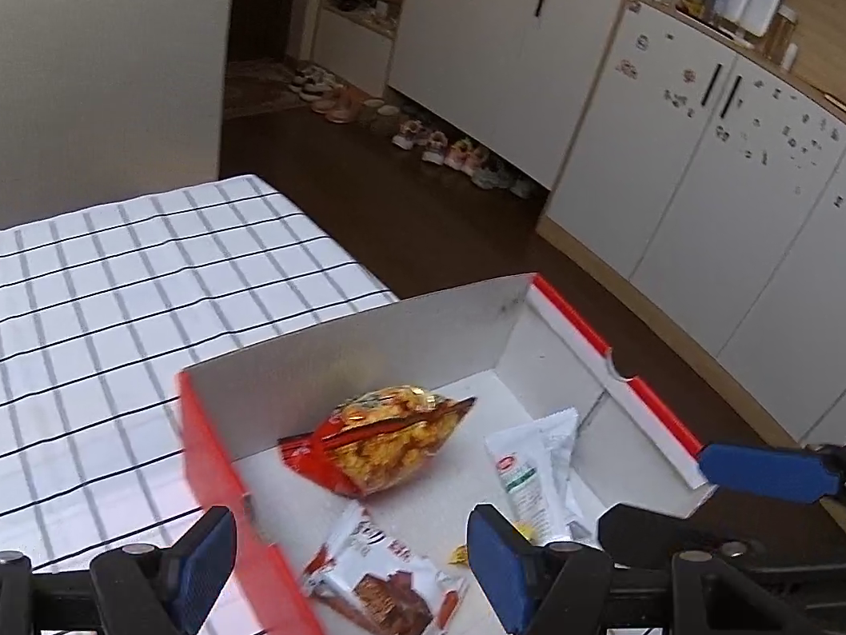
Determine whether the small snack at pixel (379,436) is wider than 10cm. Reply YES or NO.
NO
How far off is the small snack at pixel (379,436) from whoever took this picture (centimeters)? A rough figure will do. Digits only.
34
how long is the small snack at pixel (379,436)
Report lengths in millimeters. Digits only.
102
